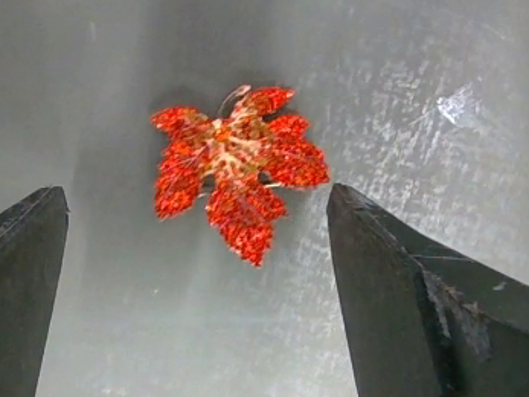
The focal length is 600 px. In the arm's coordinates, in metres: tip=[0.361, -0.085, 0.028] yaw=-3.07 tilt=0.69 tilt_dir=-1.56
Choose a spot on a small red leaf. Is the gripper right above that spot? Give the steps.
Small red leaf: at (232, 168)
Going straight down, the gripper lands at: (193, 193)
Error right in the picture ≈ 0.010 m
Error up in the picture ≈ 0.006 m
Picture right, in the arm's axes = (cos(yaw), sin(yaw)) = (cos(-3.07), sin(-3.07)) = (-0.997, -0.072)
Picture up, in the arm's axes = (-sin(yaw), cos(yaw)) = (0.072, -0.997)
Move = error right × picture right + error up × picture up = 0.010 × (-0.997, -0.072) + 0.006 × (0.072, -0.997) = (-0.010, -0.007) m
Target = tip + move = (0.361, -0.085) + (-0.010, -0.007) = (0.351, -0.092) m
Distance to move = √((-0.010)² + (-0.007)²) = 0.012 m
Lined up (within 0.02 m)? 0.012 < 0.02, so yes
